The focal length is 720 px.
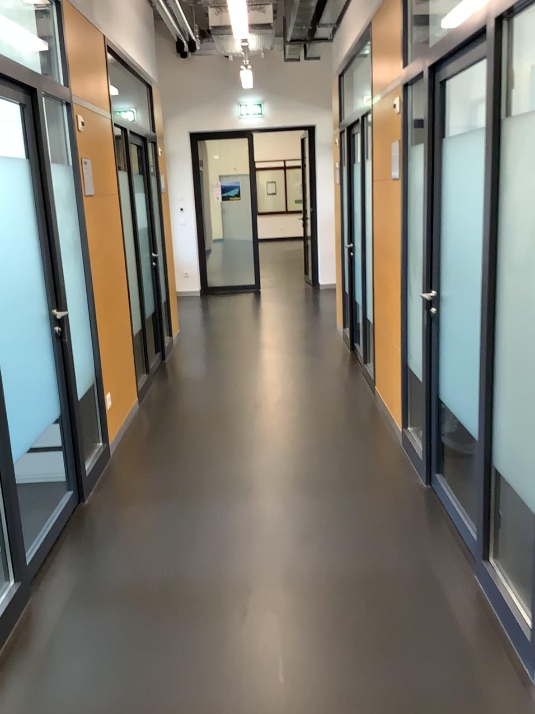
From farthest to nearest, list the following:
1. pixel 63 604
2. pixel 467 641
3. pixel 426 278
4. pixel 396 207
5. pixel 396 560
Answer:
pixel 396 207
pixel 426 278
pixel 396 560
pixel 63 604
pixel 467 641

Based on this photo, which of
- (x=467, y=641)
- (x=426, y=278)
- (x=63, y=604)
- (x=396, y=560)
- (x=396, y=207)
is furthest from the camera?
(x=396, y=207)

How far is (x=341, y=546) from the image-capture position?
3177mm

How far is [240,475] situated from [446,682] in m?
1.91

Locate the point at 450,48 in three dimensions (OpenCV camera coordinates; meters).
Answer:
(0.74, -1.24, 2.92)

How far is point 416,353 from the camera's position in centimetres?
380

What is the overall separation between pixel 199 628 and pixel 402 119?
9.31 ft

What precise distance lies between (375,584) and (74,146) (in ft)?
9.16

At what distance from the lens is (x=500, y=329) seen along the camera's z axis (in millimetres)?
2472

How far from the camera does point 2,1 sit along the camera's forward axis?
4302 millimetres

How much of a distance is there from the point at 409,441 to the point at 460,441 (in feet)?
3.34

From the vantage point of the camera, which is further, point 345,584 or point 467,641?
point 345,584

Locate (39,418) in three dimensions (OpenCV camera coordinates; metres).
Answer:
(-1.01, 0.27, 3.22)

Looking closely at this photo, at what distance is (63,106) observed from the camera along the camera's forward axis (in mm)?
3880

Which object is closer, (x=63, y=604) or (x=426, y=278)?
(x=63, y=604)

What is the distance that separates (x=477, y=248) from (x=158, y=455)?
2503 mm

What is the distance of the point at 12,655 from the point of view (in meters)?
2.53

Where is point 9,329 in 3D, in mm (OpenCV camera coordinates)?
(-1124, -118, 3139)

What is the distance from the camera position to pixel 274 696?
2.27 metres

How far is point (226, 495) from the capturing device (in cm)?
376

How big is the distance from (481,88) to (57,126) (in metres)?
2.30

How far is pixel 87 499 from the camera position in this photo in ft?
12.4
